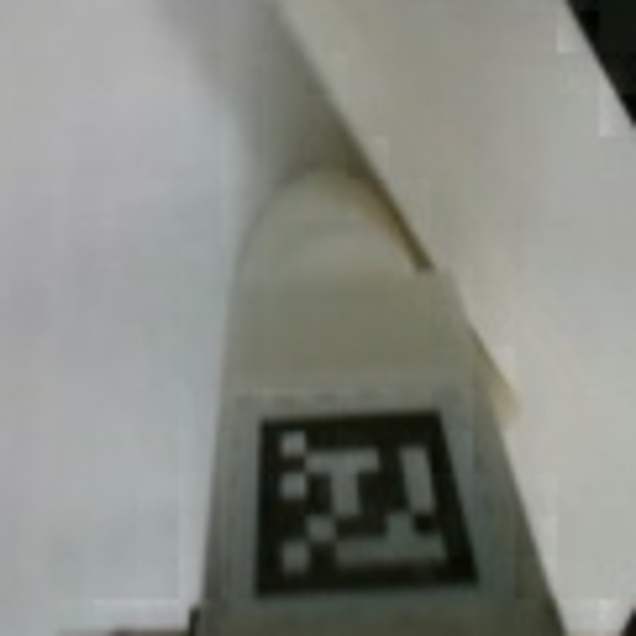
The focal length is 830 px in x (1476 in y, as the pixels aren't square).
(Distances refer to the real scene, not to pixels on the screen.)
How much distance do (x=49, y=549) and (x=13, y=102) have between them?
0.04 m

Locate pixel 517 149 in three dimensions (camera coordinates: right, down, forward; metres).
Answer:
(0.028, -0.013, 0.114)

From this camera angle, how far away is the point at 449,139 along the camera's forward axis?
11.3 cm

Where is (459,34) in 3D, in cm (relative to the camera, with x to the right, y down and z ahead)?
(1.9, -2.1, 11.1)

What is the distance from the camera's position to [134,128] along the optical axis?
0.444 ft

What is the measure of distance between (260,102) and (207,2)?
0.041 feet

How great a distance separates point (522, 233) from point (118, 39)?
66 millimetres

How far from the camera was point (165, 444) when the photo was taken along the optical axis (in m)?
0.14

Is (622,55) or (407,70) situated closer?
(407,70)

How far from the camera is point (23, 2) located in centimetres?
13.1

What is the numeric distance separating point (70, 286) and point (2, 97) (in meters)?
0.02

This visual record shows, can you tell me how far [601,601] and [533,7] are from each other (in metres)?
0.05

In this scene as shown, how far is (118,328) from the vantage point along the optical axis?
0.463ft

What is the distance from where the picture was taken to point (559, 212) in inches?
4.58

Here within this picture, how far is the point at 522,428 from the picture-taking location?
4.78 inches

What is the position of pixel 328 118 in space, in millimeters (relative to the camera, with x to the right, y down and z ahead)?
(2, -19, 137)

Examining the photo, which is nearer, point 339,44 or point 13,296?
point 339,44

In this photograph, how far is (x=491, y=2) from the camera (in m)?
0.11

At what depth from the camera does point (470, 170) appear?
11.4 centimetres

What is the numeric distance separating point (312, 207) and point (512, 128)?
0.03m
